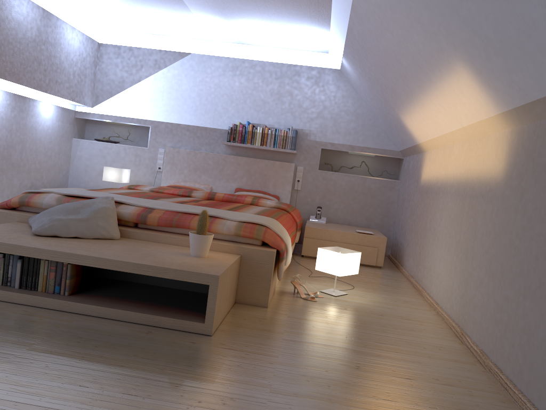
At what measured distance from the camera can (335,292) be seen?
11.7 ft

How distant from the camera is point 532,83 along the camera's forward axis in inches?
80.7

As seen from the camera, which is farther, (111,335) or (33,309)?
(33,309)

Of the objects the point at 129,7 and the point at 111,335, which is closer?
the point at 111,335

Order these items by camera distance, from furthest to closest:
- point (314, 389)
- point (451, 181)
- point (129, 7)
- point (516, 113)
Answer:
point (129, 7), point (451, 181), point (516, 113), point (314, 389)

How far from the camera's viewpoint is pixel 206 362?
2.02 m

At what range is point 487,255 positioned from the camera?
2626 millimetres

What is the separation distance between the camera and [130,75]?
6062 mm

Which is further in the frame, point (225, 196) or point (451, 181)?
point (225, 196)

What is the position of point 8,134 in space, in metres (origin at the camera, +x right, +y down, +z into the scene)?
(-2.75, -0.73, 4.92)

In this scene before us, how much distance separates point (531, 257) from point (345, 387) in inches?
39.5

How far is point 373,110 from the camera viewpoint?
18.4 ft

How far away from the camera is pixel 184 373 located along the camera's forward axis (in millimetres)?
1885

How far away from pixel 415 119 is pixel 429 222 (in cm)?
91

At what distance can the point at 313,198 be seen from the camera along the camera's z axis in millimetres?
5912

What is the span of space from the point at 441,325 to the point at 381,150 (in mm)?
3102

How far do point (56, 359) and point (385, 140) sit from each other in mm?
4725

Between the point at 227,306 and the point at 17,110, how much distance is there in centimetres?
371

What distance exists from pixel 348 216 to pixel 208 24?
279cm

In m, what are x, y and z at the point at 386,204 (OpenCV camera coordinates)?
(1.40, -0.01, 5.83)

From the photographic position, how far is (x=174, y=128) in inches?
238

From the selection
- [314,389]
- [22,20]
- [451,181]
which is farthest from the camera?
[22,20]

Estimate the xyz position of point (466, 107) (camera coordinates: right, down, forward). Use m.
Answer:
(1.19, -0.60, 2.91)
